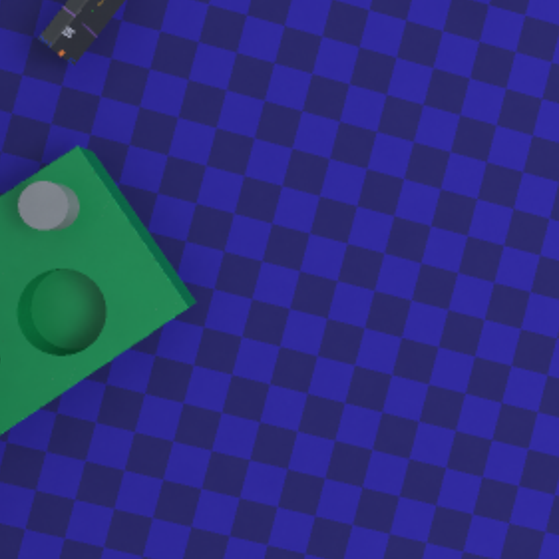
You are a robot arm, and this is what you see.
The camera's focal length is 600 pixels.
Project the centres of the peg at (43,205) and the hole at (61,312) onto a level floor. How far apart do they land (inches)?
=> 1.9 in
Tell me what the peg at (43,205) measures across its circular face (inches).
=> 0.8 in
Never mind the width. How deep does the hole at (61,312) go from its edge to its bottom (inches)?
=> 0.6 in
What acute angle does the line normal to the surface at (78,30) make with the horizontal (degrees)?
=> 1 deg
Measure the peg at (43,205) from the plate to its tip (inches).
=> 0.5 in
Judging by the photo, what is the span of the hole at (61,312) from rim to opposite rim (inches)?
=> 1.6 in
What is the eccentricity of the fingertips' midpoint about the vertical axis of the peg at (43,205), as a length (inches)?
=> 4.6 in
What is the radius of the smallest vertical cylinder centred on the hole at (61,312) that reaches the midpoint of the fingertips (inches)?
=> 4.5 in
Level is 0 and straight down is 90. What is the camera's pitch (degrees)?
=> 85 deg
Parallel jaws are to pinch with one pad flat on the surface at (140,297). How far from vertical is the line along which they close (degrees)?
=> 0 deg
